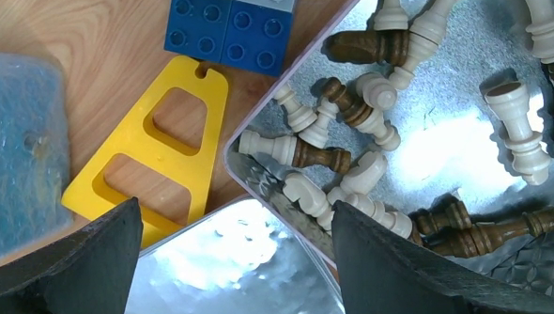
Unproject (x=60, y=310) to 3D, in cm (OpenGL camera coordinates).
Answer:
(-4.3, -3.1, -7.6)

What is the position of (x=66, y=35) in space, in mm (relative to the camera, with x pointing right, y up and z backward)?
(-128, 74, -235)

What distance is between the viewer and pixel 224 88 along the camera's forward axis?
0.221 metres

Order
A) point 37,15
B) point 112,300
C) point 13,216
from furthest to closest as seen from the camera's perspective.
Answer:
1. point 37,15
2. point 13,216
3. point 112,300

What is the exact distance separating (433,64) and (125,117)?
0.592 ft

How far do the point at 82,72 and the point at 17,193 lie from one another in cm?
8.2

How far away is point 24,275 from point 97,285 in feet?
0.077

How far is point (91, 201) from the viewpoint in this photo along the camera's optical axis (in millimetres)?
249

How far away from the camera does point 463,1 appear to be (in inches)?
8.38

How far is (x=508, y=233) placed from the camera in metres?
0.230

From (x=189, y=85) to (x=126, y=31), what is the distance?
0.053m

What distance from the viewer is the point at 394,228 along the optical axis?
23.0cm

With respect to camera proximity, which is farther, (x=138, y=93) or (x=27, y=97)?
(x=138, y=93)

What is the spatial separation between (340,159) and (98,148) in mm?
153

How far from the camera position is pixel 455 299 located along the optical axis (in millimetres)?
69

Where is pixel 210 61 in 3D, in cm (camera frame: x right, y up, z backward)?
(-3.8, 5.4, -22.9)

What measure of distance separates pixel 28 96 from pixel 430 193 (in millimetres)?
233

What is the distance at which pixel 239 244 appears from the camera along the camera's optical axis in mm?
250

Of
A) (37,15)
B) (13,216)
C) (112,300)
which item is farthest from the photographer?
(37,15)

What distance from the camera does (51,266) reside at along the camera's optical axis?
0.080 metres

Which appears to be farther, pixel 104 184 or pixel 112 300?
pixel 104 184

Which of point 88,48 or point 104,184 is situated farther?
point 104,184

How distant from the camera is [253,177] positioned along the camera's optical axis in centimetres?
22.0
